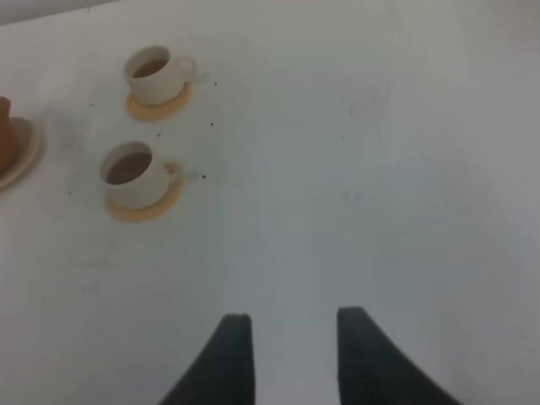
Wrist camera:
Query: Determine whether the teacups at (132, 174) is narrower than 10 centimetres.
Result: yes
